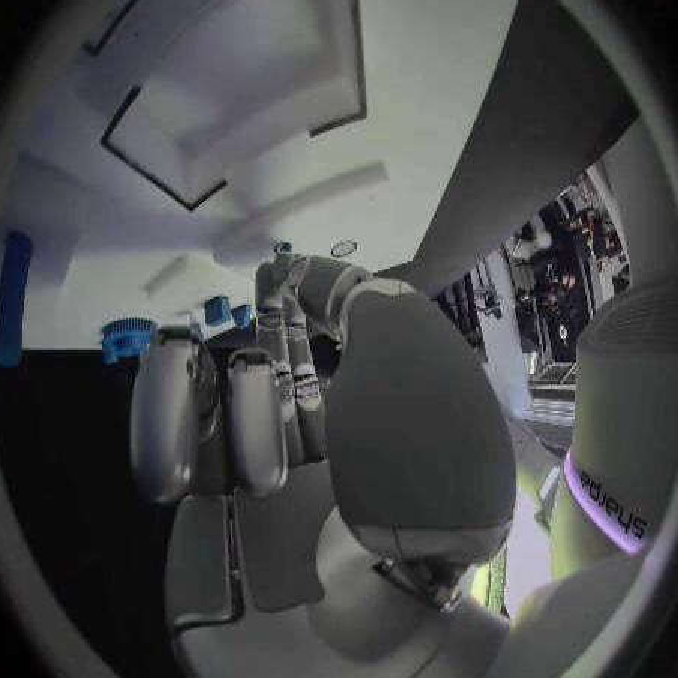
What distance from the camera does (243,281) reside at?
0.511 feet

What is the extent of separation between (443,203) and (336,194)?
0.335ft

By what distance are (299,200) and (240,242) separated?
4.3 cm

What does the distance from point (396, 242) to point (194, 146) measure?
0.183m

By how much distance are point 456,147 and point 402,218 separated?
66 millimetres

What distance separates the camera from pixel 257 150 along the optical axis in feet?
0.170

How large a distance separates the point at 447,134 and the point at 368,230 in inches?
3.23

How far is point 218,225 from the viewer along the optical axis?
3.72 inches

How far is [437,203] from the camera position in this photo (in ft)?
0.460

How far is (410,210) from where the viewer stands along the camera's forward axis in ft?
0.465

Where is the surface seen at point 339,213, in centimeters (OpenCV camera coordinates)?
(0.1, -6.2, 11.7)

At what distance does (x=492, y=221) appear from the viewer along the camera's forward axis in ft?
0.626

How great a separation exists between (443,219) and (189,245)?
210mm

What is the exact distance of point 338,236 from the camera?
141 mm

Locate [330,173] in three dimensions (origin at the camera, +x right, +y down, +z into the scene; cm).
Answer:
(-0.4, -6.7, 8.9)

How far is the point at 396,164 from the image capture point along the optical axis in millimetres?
94

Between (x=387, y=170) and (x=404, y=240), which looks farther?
(x=404, y=240)

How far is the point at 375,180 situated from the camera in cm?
10.0

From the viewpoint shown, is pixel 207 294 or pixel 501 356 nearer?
pixel 207 294

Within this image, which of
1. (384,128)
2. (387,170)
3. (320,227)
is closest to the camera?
(384,128)

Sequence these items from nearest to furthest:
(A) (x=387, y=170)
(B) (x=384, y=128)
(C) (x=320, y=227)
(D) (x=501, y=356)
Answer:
(B) (x=384, y=128) → (A) (x=387, y=170) → (C) (x=320, y=227) → (D) (x=501, y=356)

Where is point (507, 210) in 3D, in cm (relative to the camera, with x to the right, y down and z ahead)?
(19.6, -12.0, 16.9)
